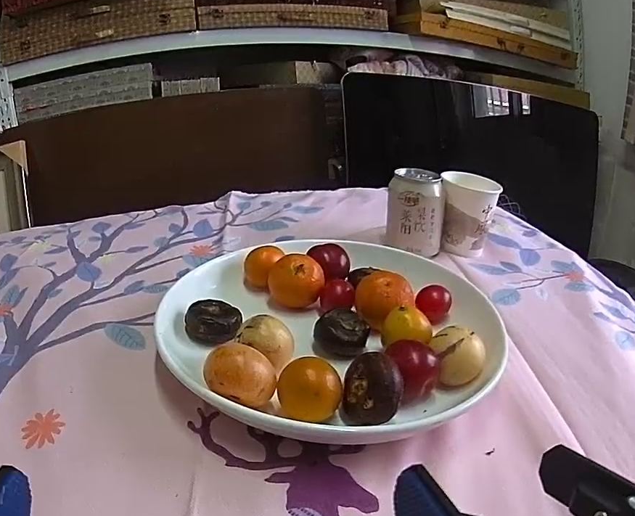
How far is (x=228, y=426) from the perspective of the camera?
9.86 inches

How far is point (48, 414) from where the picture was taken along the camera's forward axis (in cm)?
24.2

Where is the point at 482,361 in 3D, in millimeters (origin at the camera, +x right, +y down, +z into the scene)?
(111, 62, 276)

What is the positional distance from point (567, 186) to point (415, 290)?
4.201 feet

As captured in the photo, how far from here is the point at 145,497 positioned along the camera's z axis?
0.643 ft

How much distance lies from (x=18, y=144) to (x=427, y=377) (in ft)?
3.822

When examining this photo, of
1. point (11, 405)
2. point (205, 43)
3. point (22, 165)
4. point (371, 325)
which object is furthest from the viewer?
point (205, 43)

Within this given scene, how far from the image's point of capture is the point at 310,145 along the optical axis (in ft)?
4.004

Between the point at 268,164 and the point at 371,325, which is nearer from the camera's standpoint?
the point at 371,325

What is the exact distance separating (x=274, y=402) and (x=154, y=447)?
7.7 cm

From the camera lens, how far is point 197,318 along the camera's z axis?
12.12 inches

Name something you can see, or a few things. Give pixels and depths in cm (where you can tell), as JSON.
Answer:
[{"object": "white plate", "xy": [221, 289]}, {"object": "paper cup", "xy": [469, 223], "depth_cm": 48.6}, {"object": "drink can", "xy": [416, 221], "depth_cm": 47.8}]

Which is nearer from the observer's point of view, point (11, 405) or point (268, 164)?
point (11, 405)

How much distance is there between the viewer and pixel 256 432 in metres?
0.249

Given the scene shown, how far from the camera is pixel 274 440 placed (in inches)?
9.57

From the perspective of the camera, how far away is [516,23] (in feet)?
4.050

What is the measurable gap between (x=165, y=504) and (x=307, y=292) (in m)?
0.201

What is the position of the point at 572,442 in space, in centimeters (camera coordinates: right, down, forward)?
(17.9, 10.8, 24.8)
